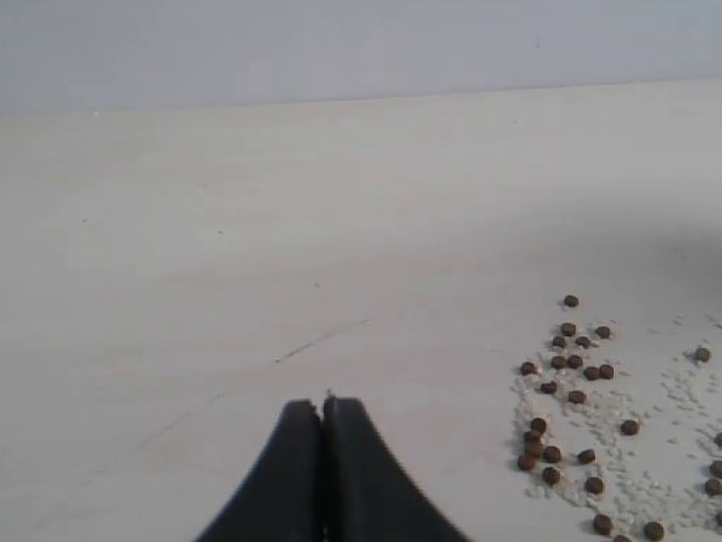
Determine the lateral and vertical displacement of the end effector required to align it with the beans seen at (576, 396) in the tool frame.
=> 130 millimetres right; 112 millimetres down
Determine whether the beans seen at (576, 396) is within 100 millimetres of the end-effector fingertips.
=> Nope
